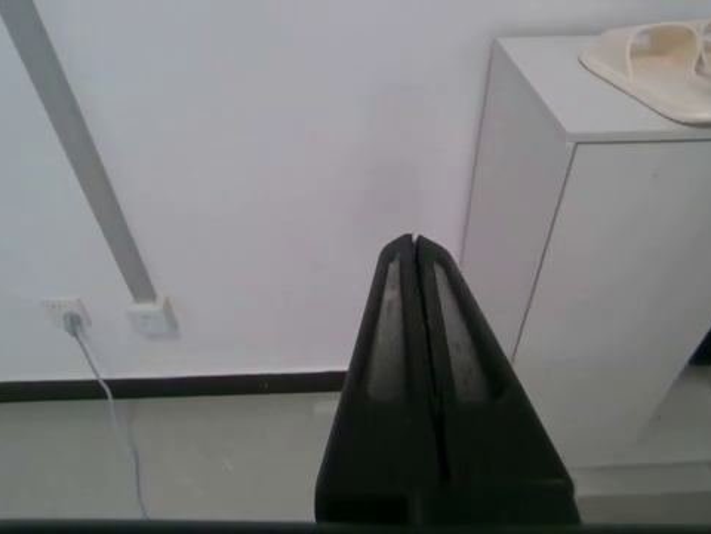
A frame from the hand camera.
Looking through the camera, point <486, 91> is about 61 centimeters away.
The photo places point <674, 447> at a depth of 79 centimeters.
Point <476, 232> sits 68 centimeters from the camera.
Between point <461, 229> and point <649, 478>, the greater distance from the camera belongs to point <649, 478>.
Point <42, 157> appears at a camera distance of 65 centimeters.
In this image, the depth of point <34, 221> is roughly 72 centimeters.
